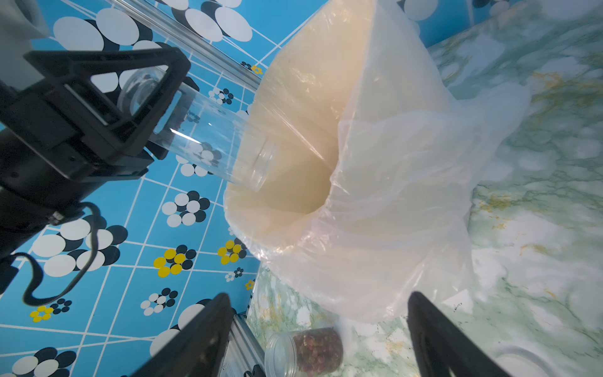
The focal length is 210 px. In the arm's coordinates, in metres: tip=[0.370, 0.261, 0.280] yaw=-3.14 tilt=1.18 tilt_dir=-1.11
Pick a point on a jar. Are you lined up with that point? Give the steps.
Jar: pixel (302, 354)
Going straight down, the gripper lands at: (386, 307)
Offset right in the picture ≈ -0.231 m
Offset up in the picture ≈ -0.056 m
Picture right, in the arm's axes = (cos(yaw), sin(yaw)) = (cos(-3.14), sin(-3.14)) = (-1.000, -0.002)
Picture up, in the arm's axes = (-sin(yaw), cos(yaw)) = (0.002, -1.000)
Move = offset right · picture right + offset up · picture up = -0.231 · (-1.000, -0.002) + (-0.056) · (0.002, -1.000) = (0.231, 0.056) m
New position = tip + move = (0.370, 0.261) + (0.231, 0.056) = (0.601, 0.317) m
Distance to move = √(0.231² + 0.056²) = 0.238 m
Lined up (within 0.02 m)? 0.238 ≥ 0.02, so no
